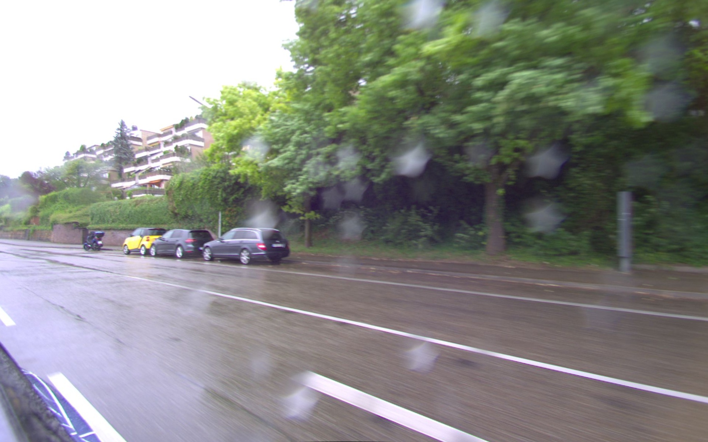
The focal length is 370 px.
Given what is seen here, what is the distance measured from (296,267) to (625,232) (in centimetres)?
1078

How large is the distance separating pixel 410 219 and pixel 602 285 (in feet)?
30.5

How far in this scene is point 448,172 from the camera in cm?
1561

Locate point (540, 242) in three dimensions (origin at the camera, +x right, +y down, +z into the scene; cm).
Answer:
(719, 82, 1376)

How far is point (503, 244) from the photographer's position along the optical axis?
13966 millimetres

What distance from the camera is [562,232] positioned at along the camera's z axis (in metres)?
13.6

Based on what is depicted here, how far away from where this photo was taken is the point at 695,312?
10.9m

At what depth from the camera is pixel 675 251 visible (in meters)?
11.6

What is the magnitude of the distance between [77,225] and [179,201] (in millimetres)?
18719

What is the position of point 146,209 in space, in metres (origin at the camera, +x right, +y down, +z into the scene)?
(-14.96, -0.73, 27.20)

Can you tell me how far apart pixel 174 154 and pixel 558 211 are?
51587 millimetres

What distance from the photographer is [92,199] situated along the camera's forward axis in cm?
4027

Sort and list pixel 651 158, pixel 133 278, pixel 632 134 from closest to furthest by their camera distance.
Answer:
pixel 133 278 → pixel 651 158 → pixel 632 134

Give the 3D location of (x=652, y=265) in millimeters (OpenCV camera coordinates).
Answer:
(9439, 1381, 11418)

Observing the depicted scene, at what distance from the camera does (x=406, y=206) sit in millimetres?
18843

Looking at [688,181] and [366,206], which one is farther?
[366,206]

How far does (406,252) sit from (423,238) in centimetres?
118

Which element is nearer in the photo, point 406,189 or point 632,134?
point 632,134

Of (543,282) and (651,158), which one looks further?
(651,158)

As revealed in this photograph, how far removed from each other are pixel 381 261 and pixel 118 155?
70.1 meters

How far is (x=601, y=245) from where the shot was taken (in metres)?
13.0

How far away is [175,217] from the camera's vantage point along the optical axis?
25.6 m

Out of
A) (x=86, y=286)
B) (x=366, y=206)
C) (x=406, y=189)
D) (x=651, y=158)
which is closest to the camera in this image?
(x=86, y=286)
